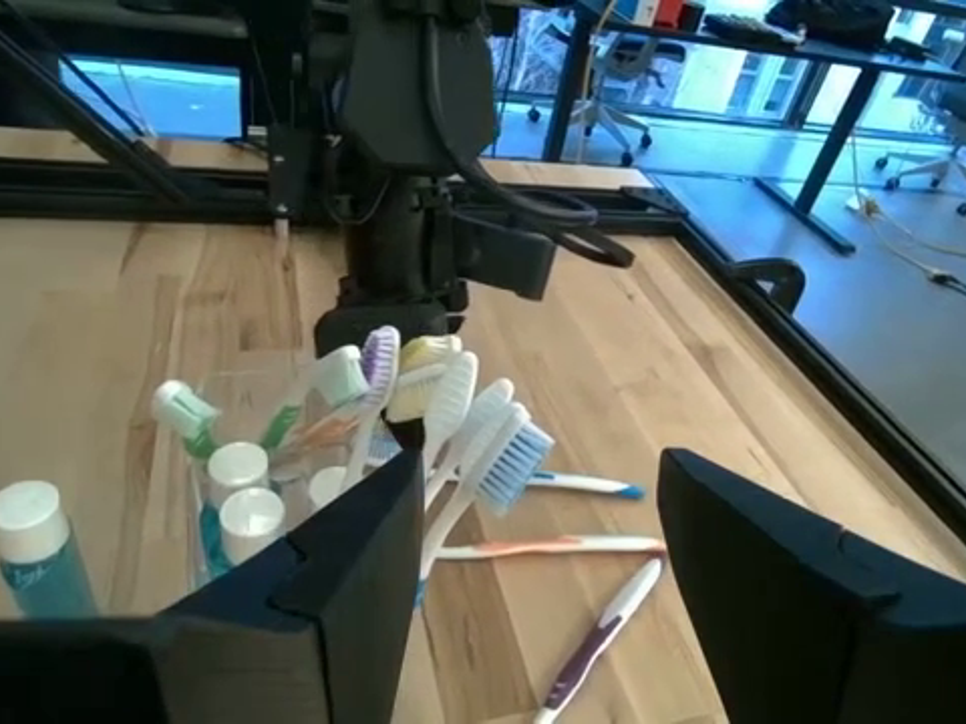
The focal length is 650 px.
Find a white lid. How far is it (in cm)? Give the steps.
Location: (27, 521)
Opposite edges: (14, 483), (39, 559)
Size in the image = √((39 - 14)² + (559 - 483)²) = 80 px
Actual size ≈ 2.9 cm
Depth = focal length · actual size / size in the image = 650 · 2.9 / 80 = 23.6 cm
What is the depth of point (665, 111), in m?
3.682
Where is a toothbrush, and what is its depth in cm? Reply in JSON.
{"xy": [622, 606], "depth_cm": 33.8}
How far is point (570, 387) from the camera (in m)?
0.481
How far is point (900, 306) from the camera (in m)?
2.631
